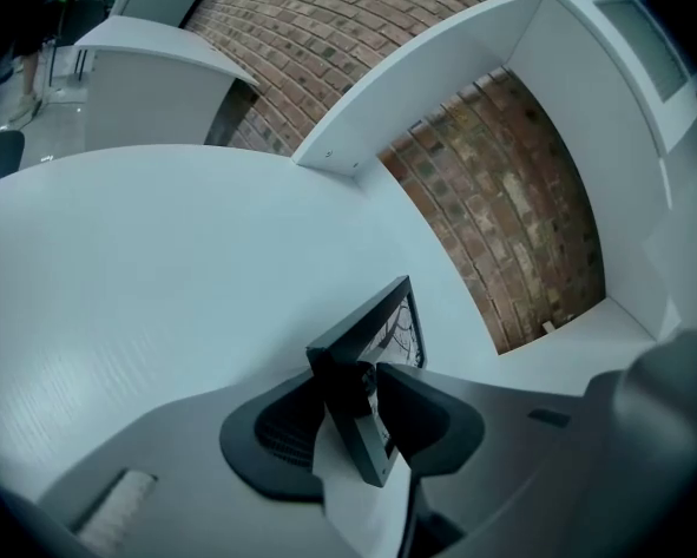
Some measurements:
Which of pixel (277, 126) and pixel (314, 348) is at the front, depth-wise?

pixel (314, 348)

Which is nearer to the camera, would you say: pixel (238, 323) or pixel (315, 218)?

pixel (238, 323)

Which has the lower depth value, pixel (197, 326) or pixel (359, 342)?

pixel (197, 326)

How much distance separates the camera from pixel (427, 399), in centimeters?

about 6.2 cm

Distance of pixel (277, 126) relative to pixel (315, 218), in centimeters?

about 61.1 cm

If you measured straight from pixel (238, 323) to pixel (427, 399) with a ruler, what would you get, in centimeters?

about 9.9 cm

